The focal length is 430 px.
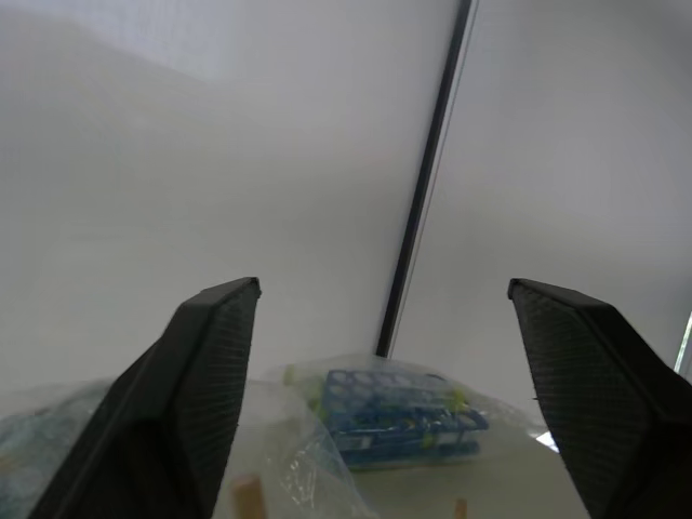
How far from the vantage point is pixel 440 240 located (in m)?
0.766

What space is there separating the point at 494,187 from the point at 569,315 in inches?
30.14

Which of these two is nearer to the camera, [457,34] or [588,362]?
[588,362]

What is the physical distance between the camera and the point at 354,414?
555 millimetres

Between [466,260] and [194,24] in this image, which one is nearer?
[194,24]

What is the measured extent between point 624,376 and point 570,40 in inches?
36.71

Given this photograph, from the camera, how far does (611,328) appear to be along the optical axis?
0.073m

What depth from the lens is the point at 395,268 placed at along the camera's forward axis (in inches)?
29.95

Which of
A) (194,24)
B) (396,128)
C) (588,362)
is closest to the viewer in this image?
(588,362)

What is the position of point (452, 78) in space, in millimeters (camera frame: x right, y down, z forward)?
(181, -312, 724)

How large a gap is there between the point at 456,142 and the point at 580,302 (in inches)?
28.04

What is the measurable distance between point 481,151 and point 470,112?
72mm

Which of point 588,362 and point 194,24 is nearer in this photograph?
point 588,362

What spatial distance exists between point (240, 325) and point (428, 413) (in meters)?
0.582

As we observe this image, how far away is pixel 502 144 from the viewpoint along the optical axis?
0.780 m

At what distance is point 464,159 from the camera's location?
0.755 m

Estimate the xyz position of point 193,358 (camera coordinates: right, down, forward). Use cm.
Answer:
(-2.4, 1.5, 6.7)

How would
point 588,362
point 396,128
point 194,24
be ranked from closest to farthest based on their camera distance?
point 588,362
point 194,24
point 396,128

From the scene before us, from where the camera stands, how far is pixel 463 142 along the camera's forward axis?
747 mm

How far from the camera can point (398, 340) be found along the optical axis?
751 millimetres

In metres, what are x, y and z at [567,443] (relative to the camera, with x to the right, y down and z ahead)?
(0.041, 0.034, 0.079)

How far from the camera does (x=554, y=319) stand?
0.280 ft

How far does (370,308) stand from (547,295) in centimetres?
66.7
